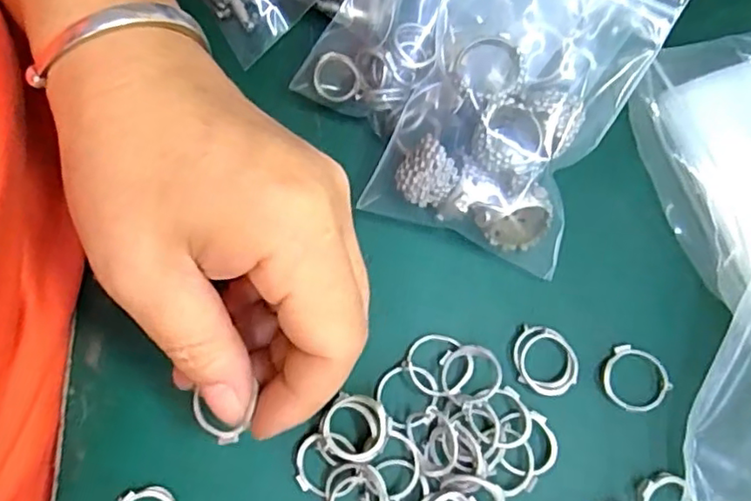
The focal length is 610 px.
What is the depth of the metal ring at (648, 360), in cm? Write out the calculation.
Edge pixels: (599, 381), (671, 381)
Physical size ≈ 2.5 cm
Size in the image = 671 − 599 = 72 px
Depth = focal length × physical size / size in the image = 610 × 2.5 / 72 = 21.2 cm
